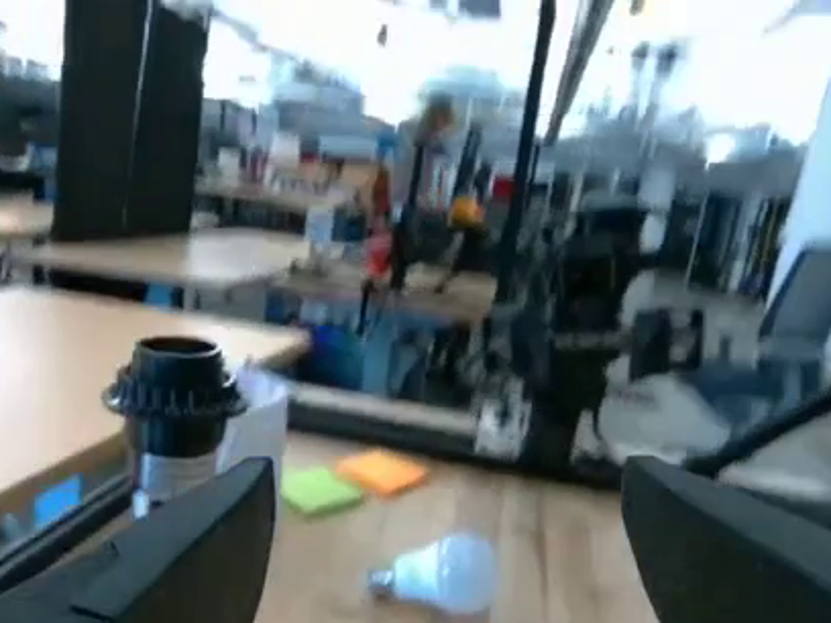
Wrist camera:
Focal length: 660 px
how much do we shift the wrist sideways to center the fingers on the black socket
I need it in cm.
Left: 9.1 cm.
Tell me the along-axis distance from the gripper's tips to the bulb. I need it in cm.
31.9 cm.
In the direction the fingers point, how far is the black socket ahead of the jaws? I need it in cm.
12.2 cm.
